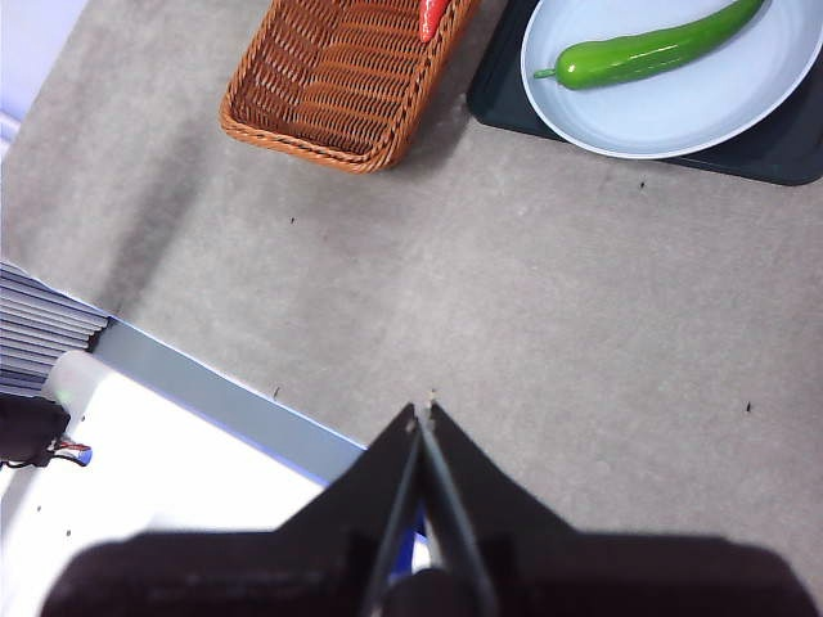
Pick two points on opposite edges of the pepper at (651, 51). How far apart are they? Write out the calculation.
True size ≈ 2.9 cm
Edge pixels: (646, 32), (657, 73)
Size in the image = √((657 − 646)² + (73 − 32)²) = 42 px
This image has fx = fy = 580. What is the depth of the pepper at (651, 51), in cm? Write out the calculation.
Depth = focal length × true size / size in the image = 580 × 2.9 / 42 = 40.0 cm
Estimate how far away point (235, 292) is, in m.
0.535
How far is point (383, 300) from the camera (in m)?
0.472
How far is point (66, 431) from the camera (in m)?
0.584
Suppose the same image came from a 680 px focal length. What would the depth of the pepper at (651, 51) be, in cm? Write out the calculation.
Depth = focal length × true size / size in the image = 680 × 2.9 / 42 = 47.0 cm
